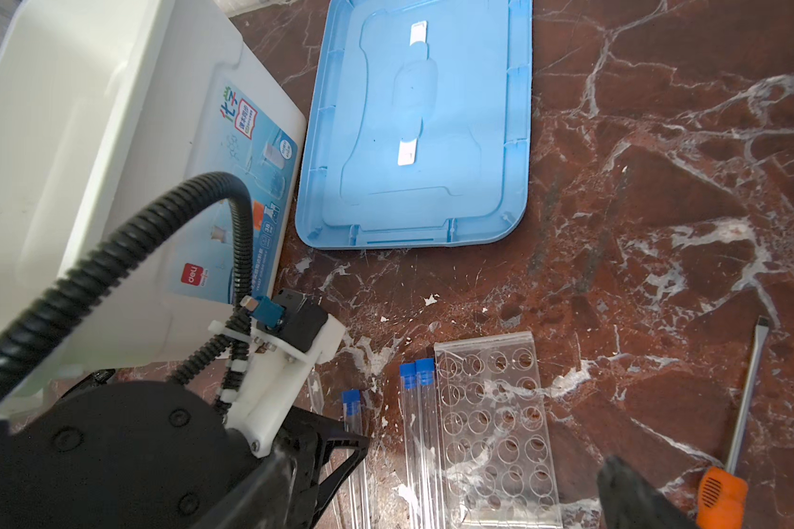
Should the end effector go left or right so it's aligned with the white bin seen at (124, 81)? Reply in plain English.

Compared with the jaws, the white bin seen at (124, 81) is off to the left.

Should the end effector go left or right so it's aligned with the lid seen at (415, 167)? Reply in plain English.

Compared with the jaws, the lid seen at (415, 167) is off to the left.

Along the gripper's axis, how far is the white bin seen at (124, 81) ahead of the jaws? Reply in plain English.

Along the gripper's pointing direction, the white bin seen at (124, 81) lies ahead of the fingertips by 18.7 cm.

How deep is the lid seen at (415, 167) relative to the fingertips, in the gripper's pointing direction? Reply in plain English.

For the fingertips to be even with the lid seen at (415, 167), the arm must advance 28.2 cm.

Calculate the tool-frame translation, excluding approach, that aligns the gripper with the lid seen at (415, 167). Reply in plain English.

To center the lid seen at (415, 167) on the tool axis, the gripper moves 2.1 cm to the left and 4.2 cm up.

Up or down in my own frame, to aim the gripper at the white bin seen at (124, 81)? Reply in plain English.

To aim directly at the white bin seen at (124, 81), the end effector must shift, in its own frame, up.

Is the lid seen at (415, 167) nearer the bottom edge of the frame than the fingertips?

No.

